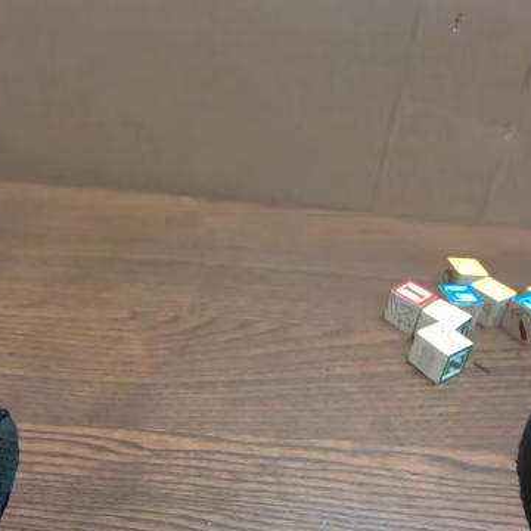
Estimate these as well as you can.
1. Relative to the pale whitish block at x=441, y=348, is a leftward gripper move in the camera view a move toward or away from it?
away from
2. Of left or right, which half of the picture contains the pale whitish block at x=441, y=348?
right
